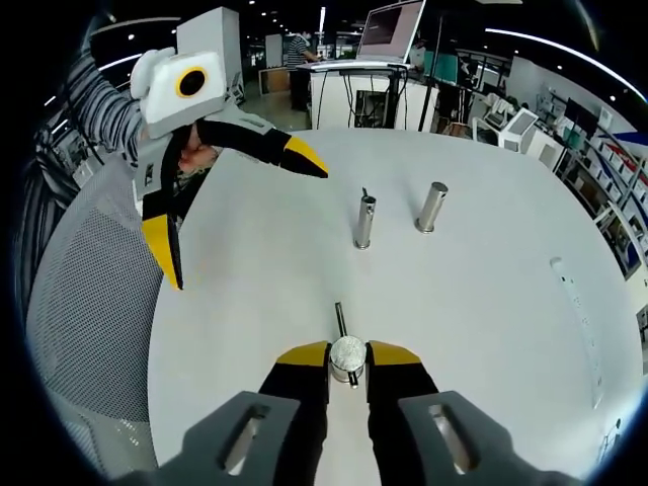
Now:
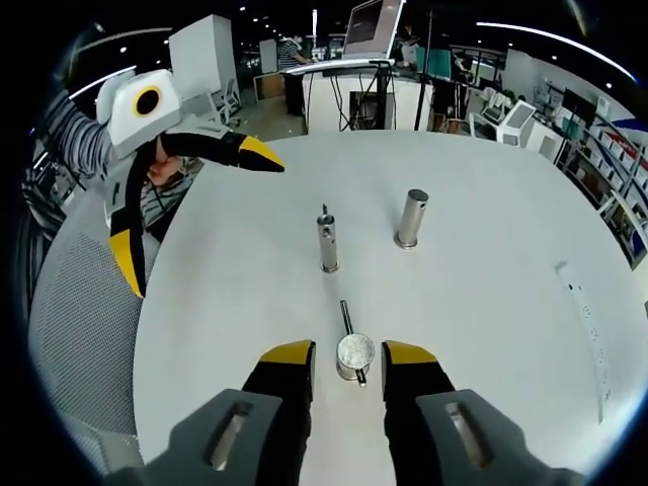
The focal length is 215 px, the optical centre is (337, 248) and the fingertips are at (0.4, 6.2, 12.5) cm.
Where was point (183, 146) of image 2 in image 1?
[221, 136]
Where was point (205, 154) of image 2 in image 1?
[244, 148]
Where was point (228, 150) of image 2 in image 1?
[271, 147]
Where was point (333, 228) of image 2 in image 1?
[374, 207]
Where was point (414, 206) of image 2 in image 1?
[436, 195]
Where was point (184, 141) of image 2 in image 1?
[223, 131]
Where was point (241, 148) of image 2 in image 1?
[286, 147]
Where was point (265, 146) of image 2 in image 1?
[309, 147]
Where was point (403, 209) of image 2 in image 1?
[426, 198]
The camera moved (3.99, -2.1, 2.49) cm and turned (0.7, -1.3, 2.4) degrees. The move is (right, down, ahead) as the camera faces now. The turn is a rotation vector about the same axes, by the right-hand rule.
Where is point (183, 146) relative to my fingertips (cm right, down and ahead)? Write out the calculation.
In image 1: (221, 136)
Lens distortion: too large to triangulate
Depth by eye ≈ 15.2 cm
Right of the camera ≈ -15.0 cm
Down from the camera ≈ -9.9 cm
Offset = (right, down, depth) − fingertips = (-15.0, -9.9, 15.2) − (0.4, 6.2, 12.5) = (-15.4, -16.1, 2.7) cm
Between the fingers? no
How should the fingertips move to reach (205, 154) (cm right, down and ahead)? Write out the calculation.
In image 1: (244, 148)
Lens distortion: too large to triangulate
Depth by eye ≈ 16.3 cm
Right of the camera ≈ -12.7 cm
Down from the camera ≈ -9.0 cm
Offset = (right, down, depth) − fingertips = (-12.7, -9.0, 16.3) − (0.4, 6.2, 12.5) = (-13.1, -15.2, 3.8) cm
Between the fingers? no
